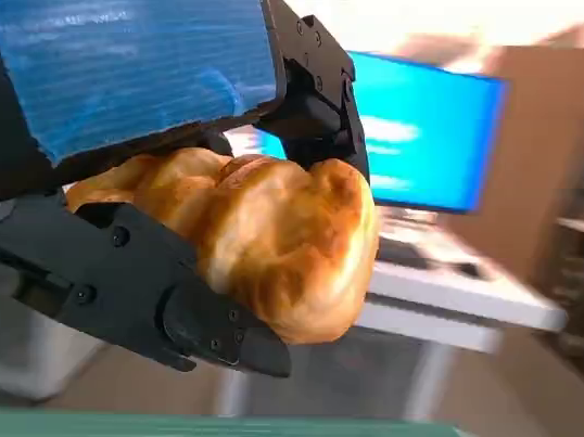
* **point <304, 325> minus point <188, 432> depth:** -28.3 cm
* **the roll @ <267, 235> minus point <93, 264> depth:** 4.5 cm
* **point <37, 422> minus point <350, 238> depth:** 24.9 cm
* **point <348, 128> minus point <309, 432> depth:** -31.4 cm
